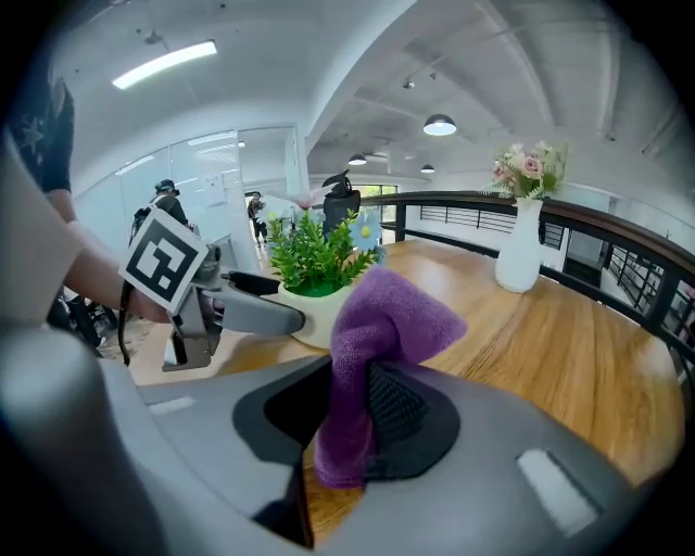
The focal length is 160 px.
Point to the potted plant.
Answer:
(316, 266)

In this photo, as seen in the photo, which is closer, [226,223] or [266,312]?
[266,312]

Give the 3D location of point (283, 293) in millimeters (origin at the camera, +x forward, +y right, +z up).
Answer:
(193, -82, -24)

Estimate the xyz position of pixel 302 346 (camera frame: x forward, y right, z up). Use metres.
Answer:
(0.218, -0.069, -0.104)

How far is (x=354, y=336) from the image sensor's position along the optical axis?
9.7 centimetres

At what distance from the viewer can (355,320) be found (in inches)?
4.02

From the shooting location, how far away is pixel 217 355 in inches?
7.74

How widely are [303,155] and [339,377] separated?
310.0 centimetres

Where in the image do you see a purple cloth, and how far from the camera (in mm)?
(386,327), 98 mm

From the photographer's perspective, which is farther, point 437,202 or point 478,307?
point 437,202

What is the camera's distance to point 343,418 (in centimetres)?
8.6

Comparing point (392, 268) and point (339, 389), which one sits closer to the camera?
point (339, 389)

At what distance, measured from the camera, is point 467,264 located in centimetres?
44.1

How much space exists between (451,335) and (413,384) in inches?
2.06

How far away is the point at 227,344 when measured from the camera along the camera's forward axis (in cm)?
21.8

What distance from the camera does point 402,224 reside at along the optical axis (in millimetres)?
1018

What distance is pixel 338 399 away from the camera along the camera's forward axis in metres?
0.087

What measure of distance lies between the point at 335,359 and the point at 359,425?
0.051 metres

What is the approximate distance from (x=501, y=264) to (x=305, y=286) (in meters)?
0.422
